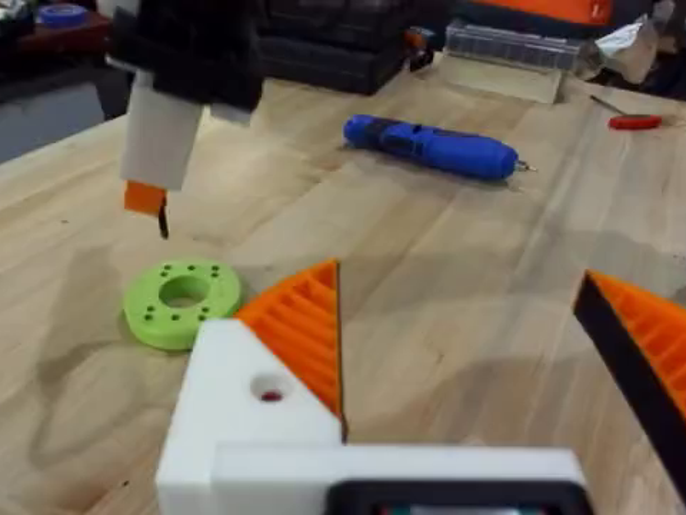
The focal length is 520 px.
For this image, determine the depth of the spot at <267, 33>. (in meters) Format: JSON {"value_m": 0.808}
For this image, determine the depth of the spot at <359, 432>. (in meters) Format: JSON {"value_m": 0.328}
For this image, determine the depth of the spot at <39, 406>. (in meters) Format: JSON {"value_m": 0.333}
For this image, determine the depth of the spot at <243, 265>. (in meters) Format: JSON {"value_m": 0.459}
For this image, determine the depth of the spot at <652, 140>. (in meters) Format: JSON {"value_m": 0.706}
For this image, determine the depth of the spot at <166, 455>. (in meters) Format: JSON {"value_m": 0.131}
